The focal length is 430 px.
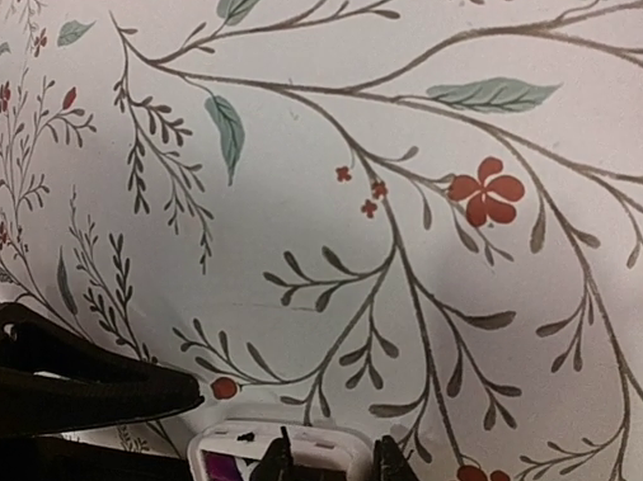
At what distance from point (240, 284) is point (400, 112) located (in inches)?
2.45

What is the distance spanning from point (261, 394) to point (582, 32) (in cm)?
12.3

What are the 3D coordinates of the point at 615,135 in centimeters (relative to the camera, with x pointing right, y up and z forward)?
(6.1, 2.2, 7.4)

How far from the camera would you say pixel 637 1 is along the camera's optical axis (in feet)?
0.22

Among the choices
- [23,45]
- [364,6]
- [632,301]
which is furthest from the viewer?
[23,45]

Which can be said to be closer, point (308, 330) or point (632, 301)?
point (632, 301)

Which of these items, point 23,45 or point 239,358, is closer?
point 239,358

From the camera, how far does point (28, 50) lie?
0.18 meters

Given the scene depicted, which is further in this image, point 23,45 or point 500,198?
point 23,45

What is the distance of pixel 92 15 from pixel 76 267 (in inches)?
4.15

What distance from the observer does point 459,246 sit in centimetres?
9.1

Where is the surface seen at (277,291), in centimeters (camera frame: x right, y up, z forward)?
(-1.1, -1.3, 11.3)

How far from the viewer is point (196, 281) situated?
125mm

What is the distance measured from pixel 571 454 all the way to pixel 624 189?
6.1cm

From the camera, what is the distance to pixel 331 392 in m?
0.11

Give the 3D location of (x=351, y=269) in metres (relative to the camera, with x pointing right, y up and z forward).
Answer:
(0.007, -0.007, 0.103)

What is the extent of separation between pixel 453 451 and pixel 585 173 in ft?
0.23

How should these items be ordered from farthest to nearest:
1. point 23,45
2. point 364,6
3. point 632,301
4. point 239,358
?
point 23,45, point 239,358, point 364,6, point 632,301

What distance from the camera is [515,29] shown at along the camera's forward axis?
0.08 meters

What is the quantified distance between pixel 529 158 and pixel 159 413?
113mm

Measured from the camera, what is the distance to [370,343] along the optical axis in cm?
10.2

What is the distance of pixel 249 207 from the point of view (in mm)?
115

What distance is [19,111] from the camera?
17.9 cm
